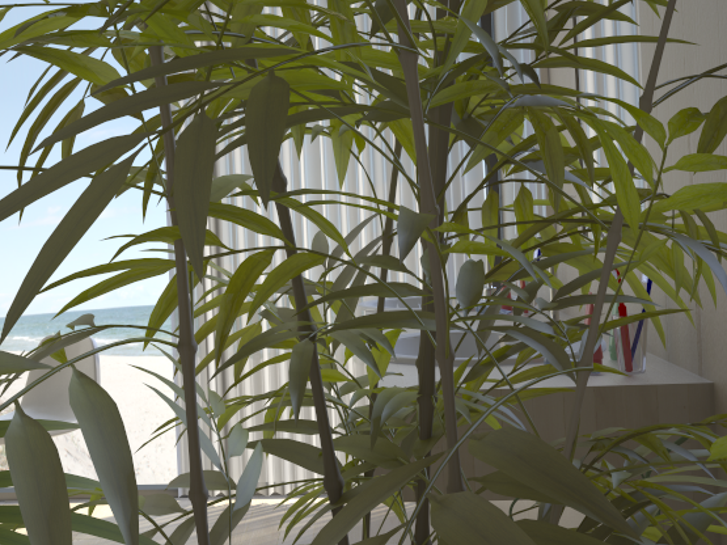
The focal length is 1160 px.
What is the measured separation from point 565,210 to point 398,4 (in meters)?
0.27

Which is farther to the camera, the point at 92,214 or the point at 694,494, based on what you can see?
the point at 694,494

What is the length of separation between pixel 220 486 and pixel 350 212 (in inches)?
141

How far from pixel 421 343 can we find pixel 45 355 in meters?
0.26

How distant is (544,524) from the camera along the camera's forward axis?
2.09 feet

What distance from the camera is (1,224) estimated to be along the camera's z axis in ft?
46.9

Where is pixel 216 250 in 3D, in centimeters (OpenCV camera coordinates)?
(-55, -8, 434)

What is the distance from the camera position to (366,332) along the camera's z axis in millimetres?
750

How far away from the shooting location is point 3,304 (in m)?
14.3

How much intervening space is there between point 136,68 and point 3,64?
14218 millimetres

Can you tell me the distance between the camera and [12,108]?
1427cm

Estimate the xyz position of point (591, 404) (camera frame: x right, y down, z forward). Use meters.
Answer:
(0.35, 0.20, 1.87)

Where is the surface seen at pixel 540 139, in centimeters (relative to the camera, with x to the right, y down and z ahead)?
(11, -9, 75)

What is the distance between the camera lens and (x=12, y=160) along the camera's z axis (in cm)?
1430

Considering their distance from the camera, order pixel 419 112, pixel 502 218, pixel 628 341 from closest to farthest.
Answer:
1. pixel 419 112
2. pixel 628 341
3. pixel 502 218

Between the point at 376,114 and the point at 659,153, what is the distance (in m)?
1.50

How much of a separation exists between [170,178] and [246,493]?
0.24 m

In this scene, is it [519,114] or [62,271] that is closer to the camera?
[519,114]

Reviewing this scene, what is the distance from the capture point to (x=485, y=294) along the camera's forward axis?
3.63m

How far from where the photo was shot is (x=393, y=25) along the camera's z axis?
2.53 ft

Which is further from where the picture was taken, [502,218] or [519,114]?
[502,218]

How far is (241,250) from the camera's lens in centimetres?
71

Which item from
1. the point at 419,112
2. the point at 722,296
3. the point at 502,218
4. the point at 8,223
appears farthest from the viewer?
the point at 8,223
